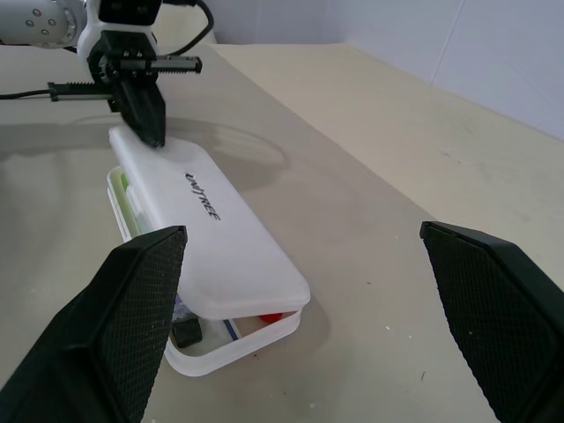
Find how much deeper the surface at (502, 113) is than the surface at (303, 389) in this image.
46.8 cm

Find how much deeper the surface at (333, 39) is than the surface at (523, 357) in this image.
89.7 cm

Find how much deeper the surface at (444, 123) is than the surface at (149, 288) in this image.
50.3 cm

Depth estimate for the surface at (520, 408), please.
6.2 cm

